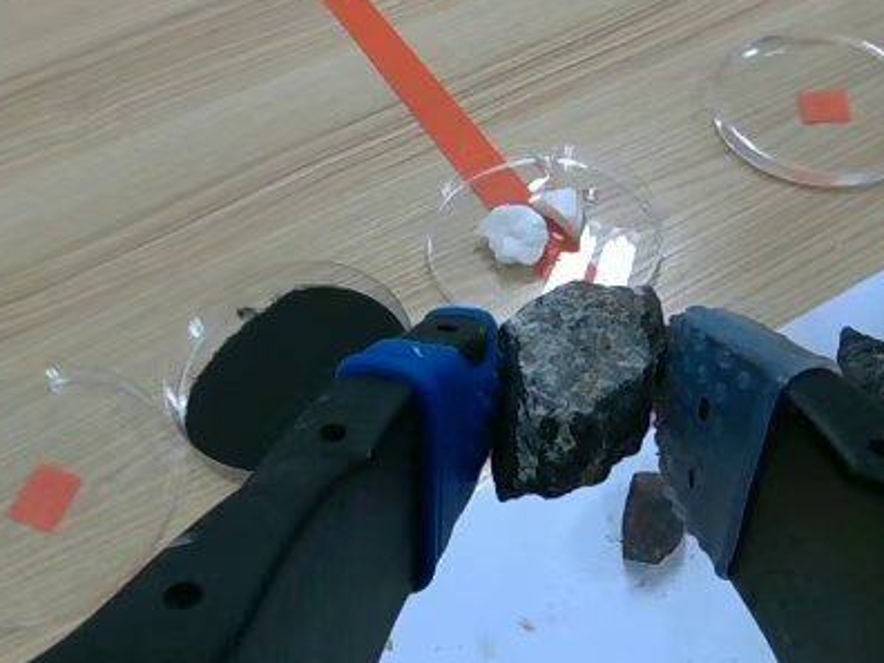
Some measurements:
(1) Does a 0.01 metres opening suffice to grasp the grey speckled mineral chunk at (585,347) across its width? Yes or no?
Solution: no
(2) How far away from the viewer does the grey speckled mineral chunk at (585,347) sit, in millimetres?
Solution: 139 millimetres
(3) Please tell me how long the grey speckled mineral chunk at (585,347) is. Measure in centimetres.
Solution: 3.4 centimetres
